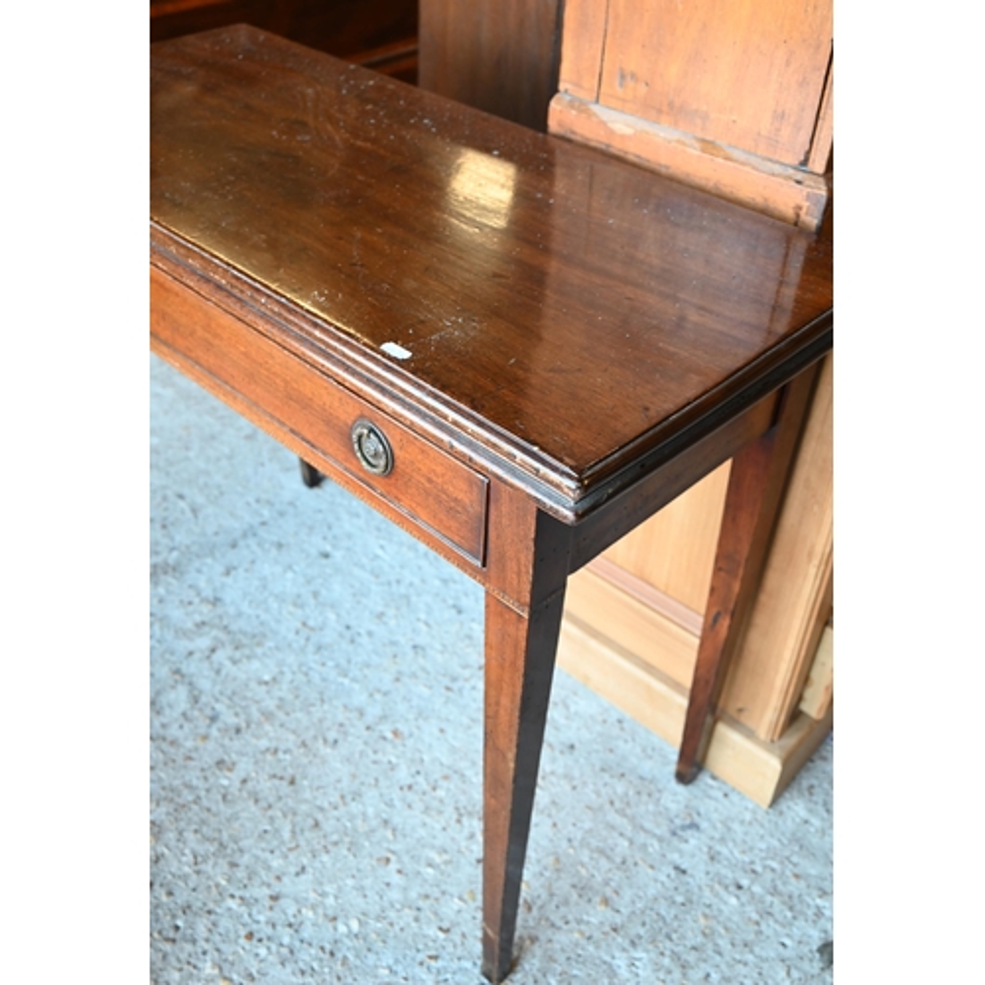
depth of the drawer front
187 centimeters
For my depth test, please say which of point x=528, y=105 and point x=521, y=757 is the farther object.
Point x=528, y=105
So how far away from us is the table leg @ x=739, y=564 in this picture?
225 centimeters
